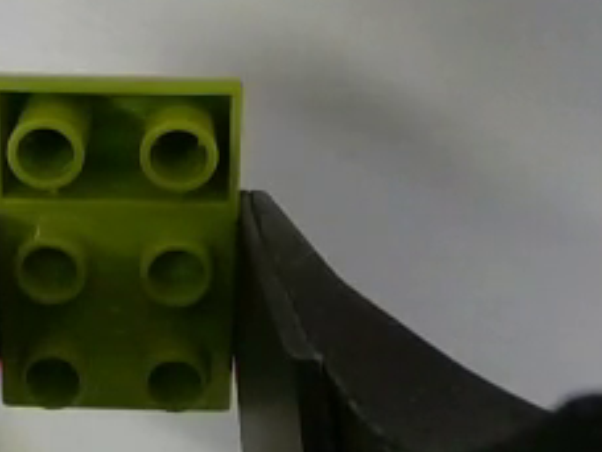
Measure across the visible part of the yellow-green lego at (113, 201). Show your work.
Physical size ~ 4.4 cm
Edges: (108, 406), (116, 81)
Apparent size = sqrt((116 - 108)**2 + (406 - 81)**2) = 325 px
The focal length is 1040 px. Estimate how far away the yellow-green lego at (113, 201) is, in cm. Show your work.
Distance = focal length * physical size / apparent size = 1040 * 4.4 / 325 = 14.1 cm
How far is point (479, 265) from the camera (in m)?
0.21
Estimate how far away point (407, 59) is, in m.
0.20
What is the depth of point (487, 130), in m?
0.21
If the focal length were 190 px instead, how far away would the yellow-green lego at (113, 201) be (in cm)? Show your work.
Distance = focal length * physical size / apparent size = 190 * 4.4 / 325 = 2.6 cm
